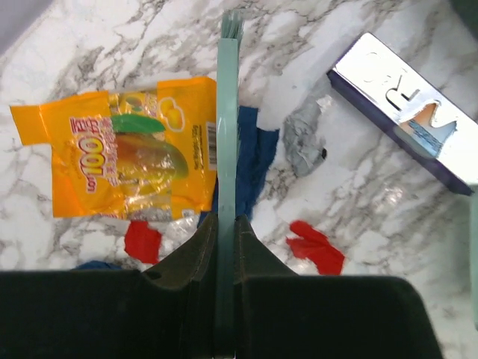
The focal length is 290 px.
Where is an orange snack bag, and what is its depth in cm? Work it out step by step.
Pixel: (127, 157)
Edges: (112, 93), (131, 219)
Apparent size = sqrt((131 - 112)**2 + (219 - 93)**2) = 127 px
Real size ~ 12.7 cm
Depth = focal length * real size / apparent size = 290 * 12.7 / 127 = 29.0 cm
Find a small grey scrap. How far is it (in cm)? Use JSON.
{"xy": [302, 142], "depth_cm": 32.7}
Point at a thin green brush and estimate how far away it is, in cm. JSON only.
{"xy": [228, 112], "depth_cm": 13.1}
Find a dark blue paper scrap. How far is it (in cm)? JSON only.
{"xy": [254, 161], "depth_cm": 32.3}
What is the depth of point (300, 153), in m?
0.329
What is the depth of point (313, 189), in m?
0.333
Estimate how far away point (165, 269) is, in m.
0.077
